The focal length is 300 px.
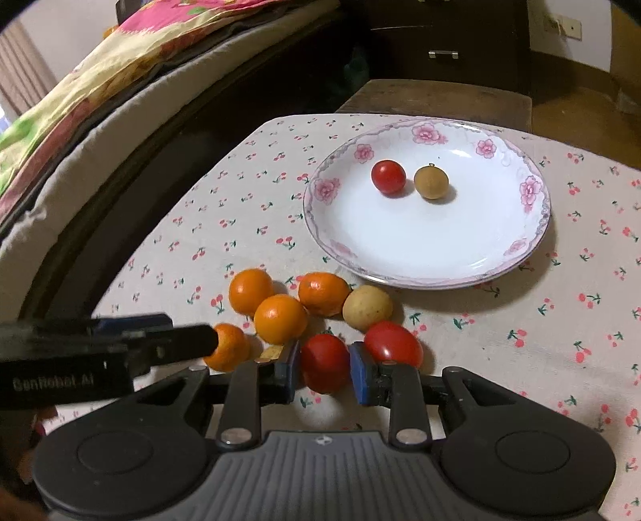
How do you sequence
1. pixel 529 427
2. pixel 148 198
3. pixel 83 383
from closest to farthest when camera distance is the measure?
pixel 529 427
pixel 83 383
pixel 148 198

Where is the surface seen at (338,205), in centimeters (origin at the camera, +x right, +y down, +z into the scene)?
(1.2, -6.0, 24.1)

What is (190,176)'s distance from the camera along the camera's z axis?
1.346 ft

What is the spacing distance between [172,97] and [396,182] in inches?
14.27

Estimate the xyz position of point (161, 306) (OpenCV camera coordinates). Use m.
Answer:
(-0.156, 0.027, 0.257)

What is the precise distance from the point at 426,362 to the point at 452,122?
0.710 feet

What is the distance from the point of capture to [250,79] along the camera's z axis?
1.542 ft

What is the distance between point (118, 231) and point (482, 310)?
412 millimetres

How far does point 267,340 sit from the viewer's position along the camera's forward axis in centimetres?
18.9

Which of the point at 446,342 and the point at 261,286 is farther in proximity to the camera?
the point at 261,286

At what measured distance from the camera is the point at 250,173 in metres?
0.338

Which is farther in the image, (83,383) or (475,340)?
(475,340)

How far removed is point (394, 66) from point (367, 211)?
871mm

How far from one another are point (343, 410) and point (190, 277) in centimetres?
18.9

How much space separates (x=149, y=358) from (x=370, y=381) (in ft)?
0.339

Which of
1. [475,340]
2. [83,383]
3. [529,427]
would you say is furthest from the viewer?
[475,340]

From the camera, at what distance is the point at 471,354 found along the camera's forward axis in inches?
6.23

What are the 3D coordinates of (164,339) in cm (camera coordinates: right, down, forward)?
(-8.0, 3.1, 13.4)

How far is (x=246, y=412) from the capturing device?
6.7cm

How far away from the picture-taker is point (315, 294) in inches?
7.28

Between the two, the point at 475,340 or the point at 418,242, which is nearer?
the point at 475,340

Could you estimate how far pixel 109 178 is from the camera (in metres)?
0.306

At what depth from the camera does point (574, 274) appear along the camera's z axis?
0.156 m
